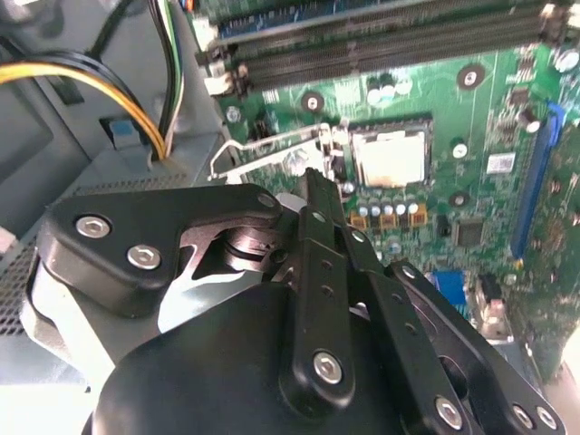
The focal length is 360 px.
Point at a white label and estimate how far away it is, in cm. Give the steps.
Pixel: (500, 163)
Edge pixels: (488, 163), (514, 163)
Span in pixels = 514 − 488 = 26 px
Real span ≈ 1.4 cm
Distance = focal length × real span ÷ span in pixels = 360 × 1.4 ÷ 26 = 19.4 cm
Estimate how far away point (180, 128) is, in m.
0.215
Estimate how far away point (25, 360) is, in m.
0.119
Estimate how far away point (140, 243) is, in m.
0.077
